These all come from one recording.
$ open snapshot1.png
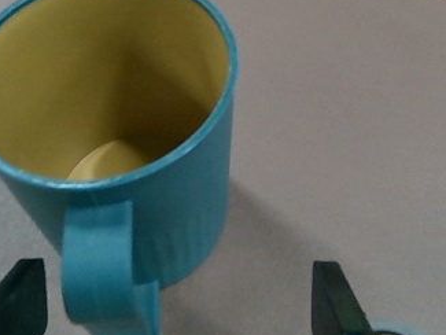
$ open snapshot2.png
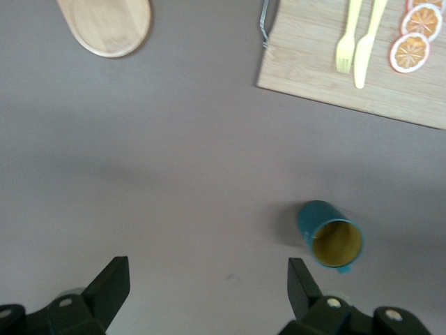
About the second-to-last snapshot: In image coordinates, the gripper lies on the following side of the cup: right.
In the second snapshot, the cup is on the right.
